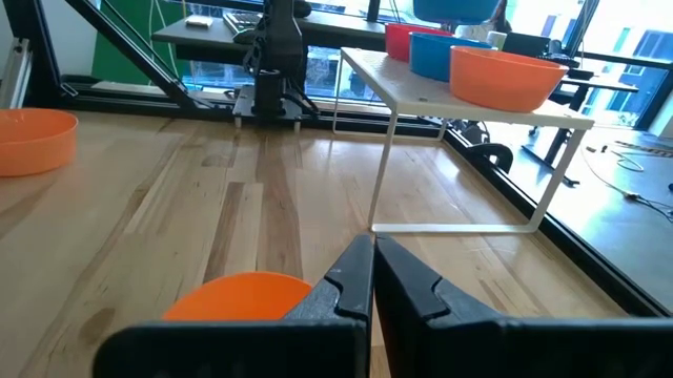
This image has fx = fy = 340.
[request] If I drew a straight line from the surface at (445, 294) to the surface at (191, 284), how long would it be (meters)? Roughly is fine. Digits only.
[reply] 0.28
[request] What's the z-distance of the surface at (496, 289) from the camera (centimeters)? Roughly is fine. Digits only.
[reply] 34
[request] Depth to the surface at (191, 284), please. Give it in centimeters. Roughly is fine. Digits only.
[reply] 30
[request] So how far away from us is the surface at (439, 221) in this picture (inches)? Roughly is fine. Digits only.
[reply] 17
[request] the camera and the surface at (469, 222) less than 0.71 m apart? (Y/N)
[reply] Y
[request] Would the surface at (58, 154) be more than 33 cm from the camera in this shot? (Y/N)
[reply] Y
